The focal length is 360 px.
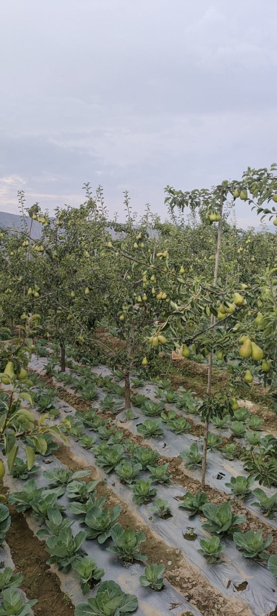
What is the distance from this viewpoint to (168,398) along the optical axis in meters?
5.65

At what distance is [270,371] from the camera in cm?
224

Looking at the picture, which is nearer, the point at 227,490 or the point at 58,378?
the point at 227,490

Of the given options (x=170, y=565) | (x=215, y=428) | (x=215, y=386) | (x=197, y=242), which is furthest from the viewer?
(x=197, y=242)

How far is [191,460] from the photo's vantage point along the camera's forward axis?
400 cm

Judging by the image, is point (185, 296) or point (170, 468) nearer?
point (185, 296)

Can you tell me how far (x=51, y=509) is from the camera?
126 inches

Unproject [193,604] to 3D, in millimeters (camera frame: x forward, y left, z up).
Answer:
(2471, -384, -2060)

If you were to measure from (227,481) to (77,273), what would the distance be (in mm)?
3785

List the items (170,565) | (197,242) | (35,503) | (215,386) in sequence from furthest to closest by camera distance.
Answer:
(197,242), (215,386), (35,503), (170,565)

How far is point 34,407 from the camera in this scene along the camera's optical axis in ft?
19.3

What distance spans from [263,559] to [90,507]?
4.94 ft

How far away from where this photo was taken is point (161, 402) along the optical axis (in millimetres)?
5430

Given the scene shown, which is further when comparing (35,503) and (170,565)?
(35,503)

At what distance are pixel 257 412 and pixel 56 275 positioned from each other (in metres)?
3.90

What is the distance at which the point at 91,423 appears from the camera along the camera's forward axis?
5.05m

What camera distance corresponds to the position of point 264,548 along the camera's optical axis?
9.01 feet

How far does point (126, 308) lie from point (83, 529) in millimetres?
2411

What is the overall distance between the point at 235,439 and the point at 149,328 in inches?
83.3

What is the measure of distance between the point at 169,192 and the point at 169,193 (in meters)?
0.01

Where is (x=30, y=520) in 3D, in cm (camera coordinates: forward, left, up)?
(342, 103, -205)

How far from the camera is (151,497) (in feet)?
11.6

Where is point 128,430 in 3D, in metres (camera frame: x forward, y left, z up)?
(5.00, 0.14, -1.72)
